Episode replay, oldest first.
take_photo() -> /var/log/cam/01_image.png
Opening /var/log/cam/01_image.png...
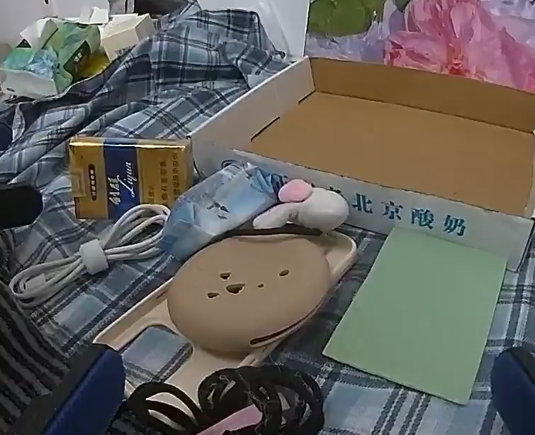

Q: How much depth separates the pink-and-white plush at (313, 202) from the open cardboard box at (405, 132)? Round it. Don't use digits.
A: Twelve centimetres
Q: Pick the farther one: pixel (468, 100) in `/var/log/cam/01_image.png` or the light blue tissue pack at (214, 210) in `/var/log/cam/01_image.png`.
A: Pixel (468, 100) in `/var/log/cam/01_image.png`
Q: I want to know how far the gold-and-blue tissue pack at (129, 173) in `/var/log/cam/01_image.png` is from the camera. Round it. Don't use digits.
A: Twenty-eight centimetres
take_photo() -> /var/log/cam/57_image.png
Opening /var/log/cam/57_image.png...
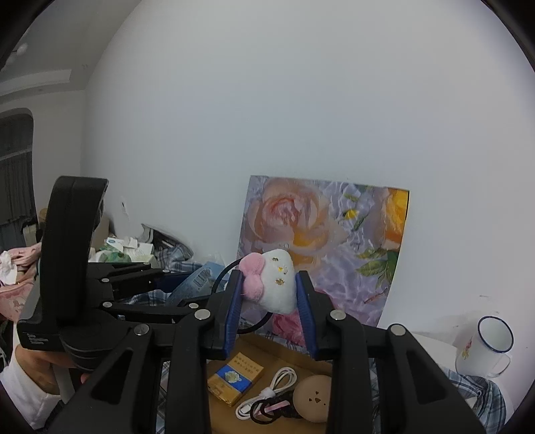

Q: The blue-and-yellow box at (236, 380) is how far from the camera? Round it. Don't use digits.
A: Twenty-three centimetres
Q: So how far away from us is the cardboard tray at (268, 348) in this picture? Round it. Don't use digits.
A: Thirty centimetres
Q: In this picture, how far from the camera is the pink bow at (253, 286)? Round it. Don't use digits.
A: Eleven centimetres
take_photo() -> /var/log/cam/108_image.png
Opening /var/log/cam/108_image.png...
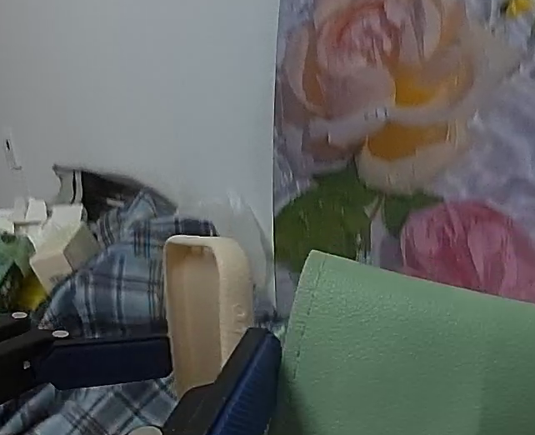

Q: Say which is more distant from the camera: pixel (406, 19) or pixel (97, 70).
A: Pixel (97, 70)
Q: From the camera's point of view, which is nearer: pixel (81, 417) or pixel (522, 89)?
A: Pixel (522, 89)
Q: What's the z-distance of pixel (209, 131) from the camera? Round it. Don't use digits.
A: Fifty-seven centimetres
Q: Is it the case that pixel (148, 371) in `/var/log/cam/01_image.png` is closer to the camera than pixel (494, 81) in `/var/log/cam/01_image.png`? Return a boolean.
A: True
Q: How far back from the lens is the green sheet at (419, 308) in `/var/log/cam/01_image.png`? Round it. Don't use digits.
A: Nineteen centimetres
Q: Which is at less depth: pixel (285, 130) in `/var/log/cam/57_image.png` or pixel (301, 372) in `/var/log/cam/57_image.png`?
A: Pixel (301, 372) in `/var/log/cam/57_image.png`
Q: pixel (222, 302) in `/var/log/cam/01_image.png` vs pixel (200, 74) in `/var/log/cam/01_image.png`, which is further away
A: Pixel (200, 74) in `/var/log/cam/01_image.png`
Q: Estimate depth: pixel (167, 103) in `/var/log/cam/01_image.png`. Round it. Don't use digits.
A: Forty-three centimetres
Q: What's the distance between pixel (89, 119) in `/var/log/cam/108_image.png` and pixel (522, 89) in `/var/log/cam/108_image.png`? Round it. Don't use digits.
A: Sixty-four centimetres
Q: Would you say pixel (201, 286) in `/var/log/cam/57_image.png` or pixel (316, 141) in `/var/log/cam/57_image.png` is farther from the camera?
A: Pixel (316, 141) in `/var/log/cam/57_image.png`
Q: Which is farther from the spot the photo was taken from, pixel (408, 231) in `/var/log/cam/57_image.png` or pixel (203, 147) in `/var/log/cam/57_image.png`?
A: Pixel (203, 147) in `/var/log/cam/57_image.png`
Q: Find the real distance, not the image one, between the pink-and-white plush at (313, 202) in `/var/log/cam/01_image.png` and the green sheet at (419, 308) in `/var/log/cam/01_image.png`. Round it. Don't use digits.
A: Eight centimetres
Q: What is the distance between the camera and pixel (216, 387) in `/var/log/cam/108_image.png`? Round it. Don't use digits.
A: Ten centimetres
